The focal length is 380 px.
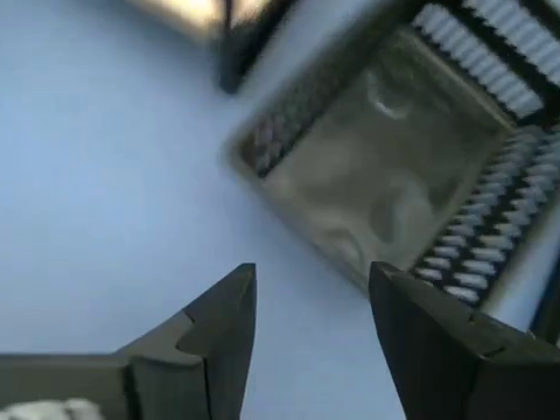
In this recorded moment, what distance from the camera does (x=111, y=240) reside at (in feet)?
0.532

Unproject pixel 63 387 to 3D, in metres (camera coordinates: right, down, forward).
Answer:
(-0.020, 0.017, 0.035)

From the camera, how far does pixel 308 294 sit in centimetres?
17.4

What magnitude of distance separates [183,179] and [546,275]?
7.56 inches

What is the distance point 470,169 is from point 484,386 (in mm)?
155

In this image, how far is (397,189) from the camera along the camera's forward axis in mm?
181

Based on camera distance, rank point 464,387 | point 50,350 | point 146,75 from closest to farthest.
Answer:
point 464,387 < point 50,350 < point 146,75

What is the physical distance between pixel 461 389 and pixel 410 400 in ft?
0.073

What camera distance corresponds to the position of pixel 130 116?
0.174 metres

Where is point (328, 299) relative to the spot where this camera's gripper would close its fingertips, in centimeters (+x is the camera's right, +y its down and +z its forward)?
(1.2, 2.3, 6.6)

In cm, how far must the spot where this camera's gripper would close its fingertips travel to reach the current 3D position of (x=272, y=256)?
6.7

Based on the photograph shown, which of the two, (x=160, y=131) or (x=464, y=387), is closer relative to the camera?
(x=464, y=387)

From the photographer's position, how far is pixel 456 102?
200 mm

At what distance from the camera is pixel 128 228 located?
16.5 cm

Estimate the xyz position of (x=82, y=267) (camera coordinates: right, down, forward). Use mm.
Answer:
(-83, 24, 158)

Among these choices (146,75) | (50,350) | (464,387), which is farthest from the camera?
(146,75)

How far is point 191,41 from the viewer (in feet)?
0.615

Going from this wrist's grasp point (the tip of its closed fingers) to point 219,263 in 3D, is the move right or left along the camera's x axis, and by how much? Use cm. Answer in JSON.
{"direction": "left", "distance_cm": 3.7}

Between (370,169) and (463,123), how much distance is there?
0.060m

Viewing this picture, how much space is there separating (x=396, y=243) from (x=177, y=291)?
9.9 centimetres

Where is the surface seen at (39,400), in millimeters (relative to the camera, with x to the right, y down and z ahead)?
(-23, 18, 36)

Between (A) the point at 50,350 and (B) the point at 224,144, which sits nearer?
(A) the point at 50,350

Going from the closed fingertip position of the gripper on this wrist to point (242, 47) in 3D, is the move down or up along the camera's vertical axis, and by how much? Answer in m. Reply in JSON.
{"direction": "up", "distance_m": 0.081}

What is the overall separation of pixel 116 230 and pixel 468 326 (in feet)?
0.466

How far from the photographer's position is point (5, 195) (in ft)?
0.516

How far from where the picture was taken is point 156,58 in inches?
7.17

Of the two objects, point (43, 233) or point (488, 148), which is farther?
point (488, 148)
